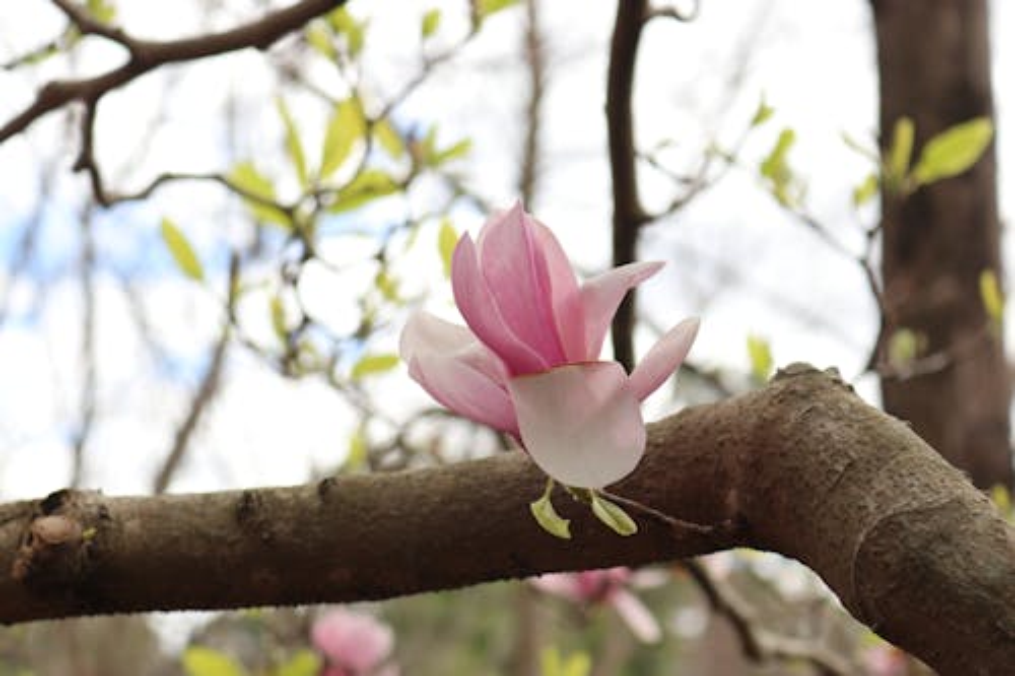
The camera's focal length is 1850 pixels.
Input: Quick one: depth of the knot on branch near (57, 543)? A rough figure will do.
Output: The z-distance from the camera to the knot on branch near (57, 543) is 0.67 m.
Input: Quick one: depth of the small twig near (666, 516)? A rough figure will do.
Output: The z-distance from the camera to the small twig near (666, 516) is 0.63 m.
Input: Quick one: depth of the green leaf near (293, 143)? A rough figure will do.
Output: The z-distance from the camera to the green leaf near (293, 143) is 1.09 m.
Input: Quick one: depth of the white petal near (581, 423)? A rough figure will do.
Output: The z-distance from the camera to the white petal near (581, 423) is 0.56 m.
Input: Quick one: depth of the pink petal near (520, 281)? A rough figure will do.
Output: The z-distance from the camera to the pink petal near (520, 281) is 0.57 m.
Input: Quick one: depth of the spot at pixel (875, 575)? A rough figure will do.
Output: The z-distance from the camera to the spot at pixel (875, 575) is 0.56 m.
